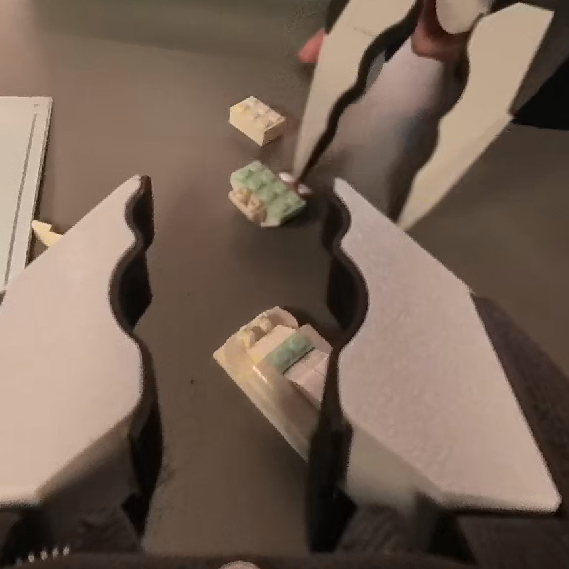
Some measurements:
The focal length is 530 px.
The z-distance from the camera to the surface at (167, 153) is 9.8 inches.
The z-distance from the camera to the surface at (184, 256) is 8.5 inches.
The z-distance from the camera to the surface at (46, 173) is 9.0 inches.
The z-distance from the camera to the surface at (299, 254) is 9.0 inches.
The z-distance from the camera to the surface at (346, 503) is 6.8 inches.
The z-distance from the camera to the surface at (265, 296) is 8.4 inches.
